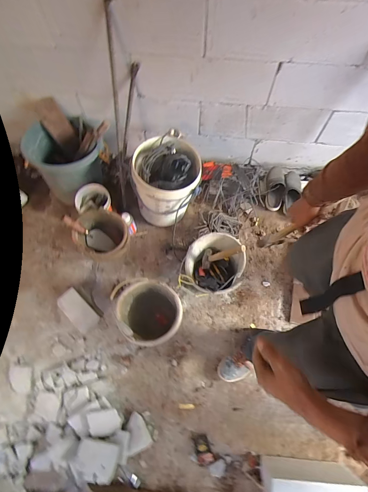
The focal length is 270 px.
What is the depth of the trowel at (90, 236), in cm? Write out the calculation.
Opposite edges: (62, 219), (114, 248)
Physical size ≈ 28.2 cm
Size in the image = √((114 - 62)² + (248 - 219)²) = 60 px
Depth = focal length · physical size / size in the image = 270 · 28.2 / 60 = 126.9 cm
